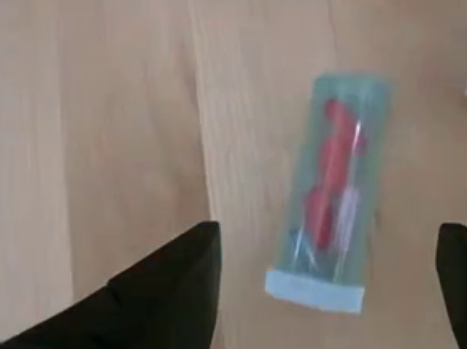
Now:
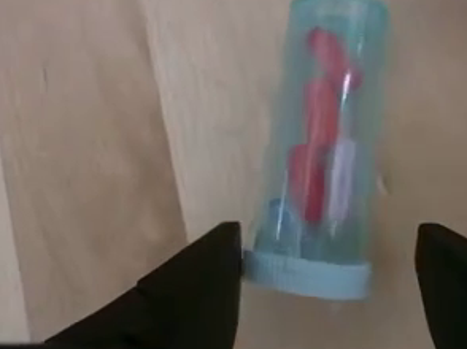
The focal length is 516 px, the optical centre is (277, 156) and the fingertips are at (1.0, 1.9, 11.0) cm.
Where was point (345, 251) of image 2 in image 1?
[346, 274]
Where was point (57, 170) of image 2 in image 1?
[111, 188]
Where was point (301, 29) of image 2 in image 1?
[321, 99]
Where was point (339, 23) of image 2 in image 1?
[351, 98]
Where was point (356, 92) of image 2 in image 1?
[362, 152]
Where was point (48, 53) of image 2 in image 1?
[113, 92]
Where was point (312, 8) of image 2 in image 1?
[331, 85]
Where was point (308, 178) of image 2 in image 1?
[321, 215]
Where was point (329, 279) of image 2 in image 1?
[332, 296]
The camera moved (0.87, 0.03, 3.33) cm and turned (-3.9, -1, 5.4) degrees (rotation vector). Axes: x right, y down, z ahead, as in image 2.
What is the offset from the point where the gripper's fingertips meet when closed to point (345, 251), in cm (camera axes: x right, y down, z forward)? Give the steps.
Match in image 1: (346, 274)
Lens distortion: small
Corrected for the turn = (346, 274) rotated by (3.9, 1, -5.4) degrees = (363, 231)
Parallax in y = 231 - 251 = -20 px
Pixels from centre = 231 - 156 = 75 px
Depth = (focal length · move down - pixels from centre · move ahead) / parallax = (516 · 0.03 - 75 · 3.33) / (-20) = (15.48 - 249.75) / (-20) = -234.27 / (-20) = 11.7 cm
Right of the camera = (x - centre x) · depth / focal length = (345 - 277) · 11.7 / 516 = 1.5 cm
Down from the camera = (y - centre y) · depth / focal length = (251 - 156) · 11.7 / 516 = 2.2 cm
From the fingertips = (right, down, depth) - fingertips = (1.5, 2.2, 11.7) - (1.0, 1.9, 11.0) = (0.5, 0.3, 0.7) cm
Would the fingertips close on that exact spot? maybe
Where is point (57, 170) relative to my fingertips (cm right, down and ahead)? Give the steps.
Match in image 1: (111, 188)
Lens distortion: small
Corrected for the turn = (111, 188) rotated by (3.9, 1, -5.4) degrees = (123, 168)
Parallax in x = 123 - 57 = 66 px
Pixels from centre = 123 - 277 = -154 px
Depth = (focal length · move right - pixels from centre · move ahead) / parallax = (516 · 0.87 - (-154) · 3.33) / 66 = (448.92 - (-512.82)) / 66 = 961.74 / 66 = 14.6 cm
Right of the camera = (x - centre x) · depth / focal length = (57 - 277) · 14.6 / 516 = -6.2 cm
Down from the camera = (y - centre y) · depth / focal length = (170 - 156) · 14.6 / 516 = 0.4 cm
From the fingertips = (right, down, depth) - fingertips = (-6.2, 0.4, 14.6) - (1.0, 1.9, 11.0) = (-7.2, -1.5, 3.6) cm
Would the fingertips close on that exact spot? no
